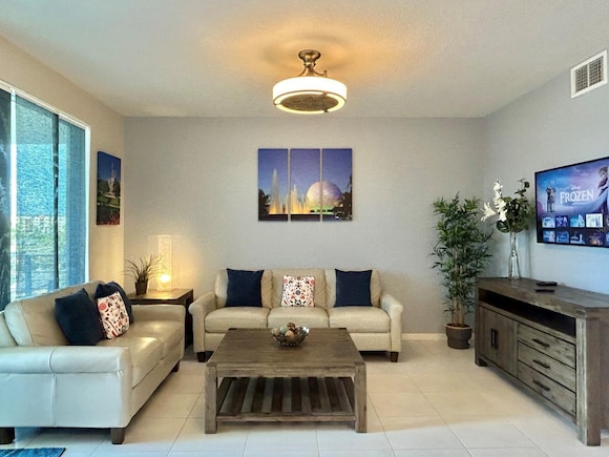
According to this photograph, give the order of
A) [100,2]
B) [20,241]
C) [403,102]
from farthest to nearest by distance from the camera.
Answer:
[403,102]
[20,241]
[100,2]

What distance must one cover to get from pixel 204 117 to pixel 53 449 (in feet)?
12.5

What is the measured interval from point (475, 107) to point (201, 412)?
4.25 meters

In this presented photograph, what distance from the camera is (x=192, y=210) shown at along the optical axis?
202 inches

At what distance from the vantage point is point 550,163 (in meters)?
3.90

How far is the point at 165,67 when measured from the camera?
353 centimetres

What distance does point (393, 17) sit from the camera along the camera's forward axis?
2666 millimetres

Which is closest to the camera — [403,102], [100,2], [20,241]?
[100,2]

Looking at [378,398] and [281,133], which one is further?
[281,133]

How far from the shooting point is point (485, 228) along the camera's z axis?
5176 millimetres

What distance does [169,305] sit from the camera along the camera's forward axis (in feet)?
13.9

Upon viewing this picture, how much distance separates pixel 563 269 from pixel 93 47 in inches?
170

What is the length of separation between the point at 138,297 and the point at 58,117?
1968 millimetres

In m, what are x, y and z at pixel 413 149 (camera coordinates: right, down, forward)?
(1.36, -0.99, 5.19)

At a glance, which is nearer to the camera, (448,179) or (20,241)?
(20,241)

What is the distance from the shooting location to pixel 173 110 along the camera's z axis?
4.85 m

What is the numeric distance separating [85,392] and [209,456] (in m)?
0.89

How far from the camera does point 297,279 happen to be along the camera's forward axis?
191 inches

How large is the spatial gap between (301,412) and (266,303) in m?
2.03

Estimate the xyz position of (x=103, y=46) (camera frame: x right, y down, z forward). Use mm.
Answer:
(-1530, -1382, 3115)

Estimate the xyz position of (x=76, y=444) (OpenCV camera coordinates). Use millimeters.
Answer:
(-1466, 1388, 2629)

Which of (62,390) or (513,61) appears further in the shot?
(513,61)

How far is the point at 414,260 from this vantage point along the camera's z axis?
5.16 metres
